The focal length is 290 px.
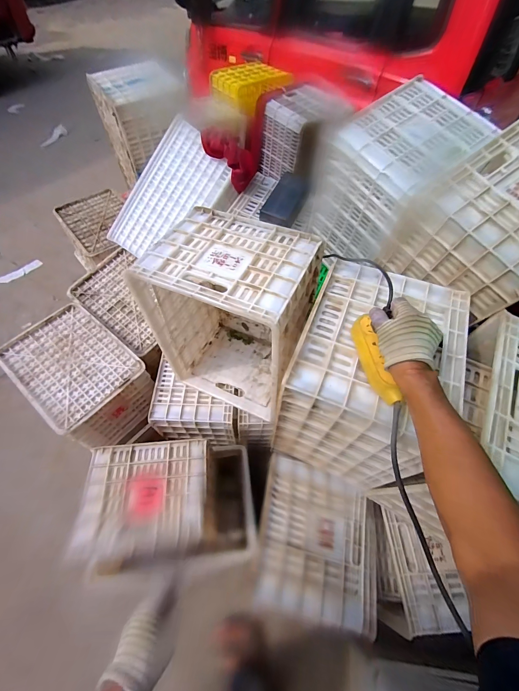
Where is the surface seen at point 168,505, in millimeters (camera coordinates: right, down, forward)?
(-263, 463, 844)

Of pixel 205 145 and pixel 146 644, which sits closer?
pixel 146 644

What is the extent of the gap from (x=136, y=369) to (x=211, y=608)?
3.283 feet

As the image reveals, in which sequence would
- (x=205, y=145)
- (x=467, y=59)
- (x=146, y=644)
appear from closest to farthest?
1. (x=146, y=644)
2. (x=205, y=145)
3. (x=467, y=59)

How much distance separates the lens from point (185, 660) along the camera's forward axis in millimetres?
1071

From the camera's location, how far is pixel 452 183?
57.1 centimetres

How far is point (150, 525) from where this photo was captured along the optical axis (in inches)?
32.63

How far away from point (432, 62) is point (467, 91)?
185 millimetres

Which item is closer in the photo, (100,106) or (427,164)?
(427,164)

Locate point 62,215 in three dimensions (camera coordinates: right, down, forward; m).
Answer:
(-0.974, -0.646, 1.443)

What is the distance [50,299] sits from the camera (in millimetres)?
1826

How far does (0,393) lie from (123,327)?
2.910 ft

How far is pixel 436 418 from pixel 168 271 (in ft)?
1.828

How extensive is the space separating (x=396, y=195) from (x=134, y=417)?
3.697 ft

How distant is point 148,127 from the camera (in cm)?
117.5

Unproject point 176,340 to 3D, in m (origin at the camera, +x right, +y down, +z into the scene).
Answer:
(-0.256, -0.017, 0.907)

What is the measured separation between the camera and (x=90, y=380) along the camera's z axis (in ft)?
3.263

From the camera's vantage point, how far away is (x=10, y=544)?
1281 millimetres

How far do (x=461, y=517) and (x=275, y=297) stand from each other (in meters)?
0.429

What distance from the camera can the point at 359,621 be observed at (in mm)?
481

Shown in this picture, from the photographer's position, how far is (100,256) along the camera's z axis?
1339mm

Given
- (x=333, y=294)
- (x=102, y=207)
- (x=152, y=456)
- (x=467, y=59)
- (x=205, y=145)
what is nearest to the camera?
(x=333, y=294)
